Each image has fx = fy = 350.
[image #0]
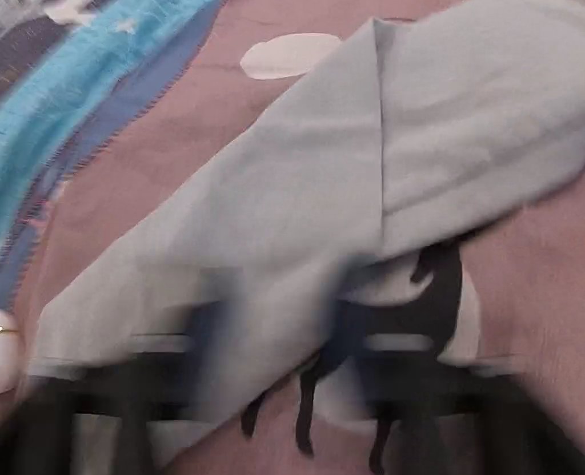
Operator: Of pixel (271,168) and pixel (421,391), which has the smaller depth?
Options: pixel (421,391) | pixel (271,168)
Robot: pixel (421,391)
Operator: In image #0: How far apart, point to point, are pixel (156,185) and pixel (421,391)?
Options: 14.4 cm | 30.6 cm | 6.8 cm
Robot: 14.4 cm
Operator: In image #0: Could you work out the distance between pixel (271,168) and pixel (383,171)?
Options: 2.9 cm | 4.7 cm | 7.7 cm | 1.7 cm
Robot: 4.7 cm
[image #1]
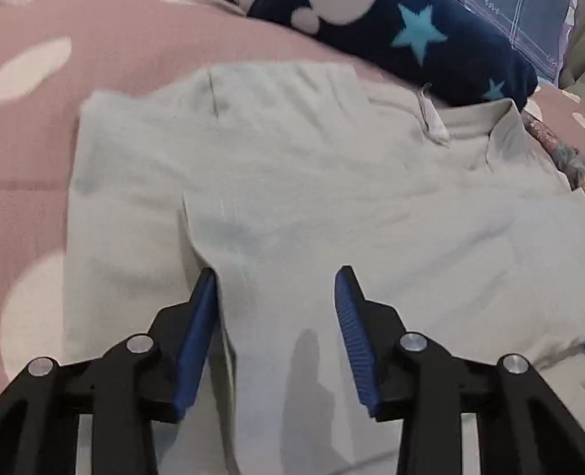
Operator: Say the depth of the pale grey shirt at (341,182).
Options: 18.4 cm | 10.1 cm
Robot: 18.4 cm
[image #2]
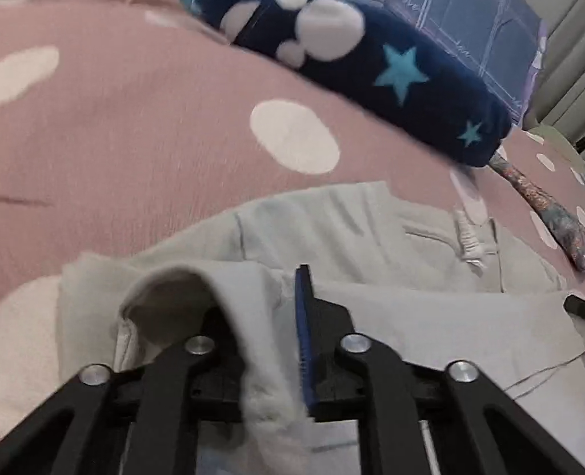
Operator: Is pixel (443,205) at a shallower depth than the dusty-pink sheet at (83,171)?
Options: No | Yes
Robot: No
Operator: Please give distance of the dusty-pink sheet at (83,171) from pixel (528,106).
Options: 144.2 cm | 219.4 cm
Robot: 144.2 cm
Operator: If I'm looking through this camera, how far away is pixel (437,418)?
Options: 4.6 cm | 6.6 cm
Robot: 6.6 cm
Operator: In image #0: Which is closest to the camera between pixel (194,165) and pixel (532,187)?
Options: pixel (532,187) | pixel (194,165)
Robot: pixel (532,187)
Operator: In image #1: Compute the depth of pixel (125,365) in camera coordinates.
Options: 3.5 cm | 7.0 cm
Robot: 7.0 cm
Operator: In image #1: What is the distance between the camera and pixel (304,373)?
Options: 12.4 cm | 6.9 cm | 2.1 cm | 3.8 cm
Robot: 12.4 cm
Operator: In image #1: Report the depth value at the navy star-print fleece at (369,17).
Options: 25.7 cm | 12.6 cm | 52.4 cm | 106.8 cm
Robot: 25.7 cm
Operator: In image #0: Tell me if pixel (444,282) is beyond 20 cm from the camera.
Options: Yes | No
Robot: No
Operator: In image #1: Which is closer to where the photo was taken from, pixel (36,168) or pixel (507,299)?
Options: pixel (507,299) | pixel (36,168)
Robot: pixel (36,168)
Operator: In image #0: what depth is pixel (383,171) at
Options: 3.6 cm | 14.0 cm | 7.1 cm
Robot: 14.0 cm
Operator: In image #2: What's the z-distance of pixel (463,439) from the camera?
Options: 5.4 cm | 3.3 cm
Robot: 5.4 cm
